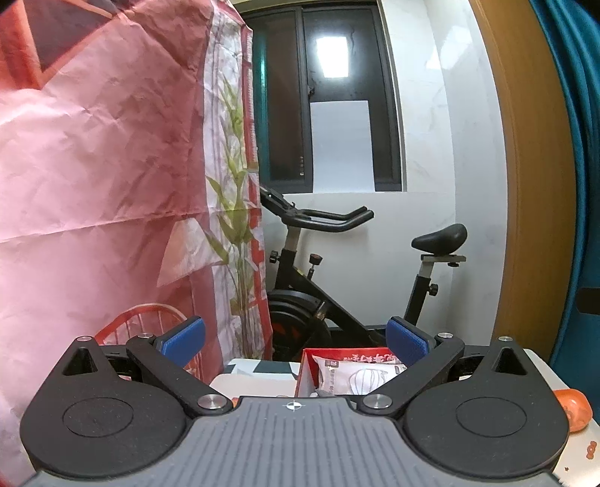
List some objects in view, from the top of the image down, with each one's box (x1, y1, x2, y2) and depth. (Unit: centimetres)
1. teal curtain: [253, 32, 270, 181]; 149.7 cm
2. white paper sheet: [310, 100, 375, 193]; 143.8 cm
3. black exercise bike: [260, 186, 467, 361]; 116.1 cm
4. red cardboard box: [295, 347, 396, 397]; 56.0 cm
5. white plastic packet: [313, 356, 406, 395]; 53.4 cm

